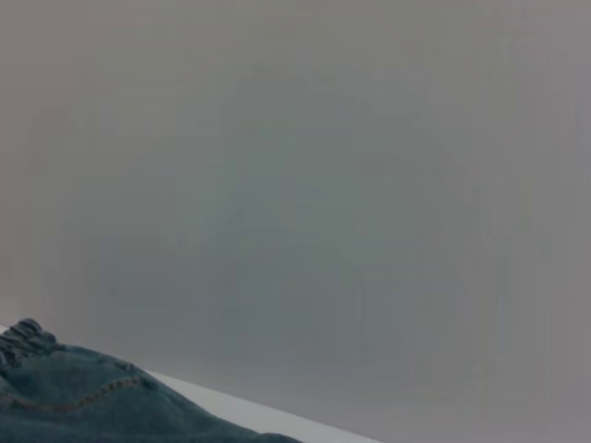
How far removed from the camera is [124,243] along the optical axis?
44.8 centimetres

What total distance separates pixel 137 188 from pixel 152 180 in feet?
0.052

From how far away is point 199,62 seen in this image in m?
0.382

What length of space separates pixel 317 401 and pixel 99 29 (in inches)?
12.63

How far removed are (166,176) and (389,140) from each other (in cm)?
16.8

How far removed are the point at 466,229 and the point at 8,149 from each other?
35.8 centimetres

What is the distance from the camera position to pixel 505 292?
0.372 m

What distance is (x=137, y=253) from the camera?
0.448 metres

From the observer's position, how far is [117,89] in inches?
15.96

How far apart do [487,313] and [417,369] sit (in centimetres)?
6.8

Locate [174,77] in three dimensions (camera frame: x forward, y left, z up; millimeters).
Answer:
(391, 89, 101)

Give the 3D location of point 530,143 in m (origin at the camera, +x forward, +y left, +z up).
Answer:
(0.339, -0.137, 0.048)

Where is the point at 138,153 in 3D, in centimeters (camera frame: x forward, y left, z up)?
(41.8, 12.2, 5.2)

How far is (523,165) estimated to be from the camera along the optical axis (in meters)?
0.344

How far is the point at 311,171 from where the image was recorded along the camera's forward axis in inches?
15.11

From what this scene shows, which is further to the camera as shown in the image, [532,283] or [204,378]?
[204,378]

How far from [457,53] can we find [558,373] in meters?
0.221

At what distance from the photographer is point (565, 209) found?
0.344 m

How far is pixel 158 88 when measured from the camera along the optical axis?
0.396 meters

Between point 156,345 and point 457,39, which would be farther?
point 156,345

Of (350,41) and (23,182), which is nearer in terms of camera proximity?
(350,41)
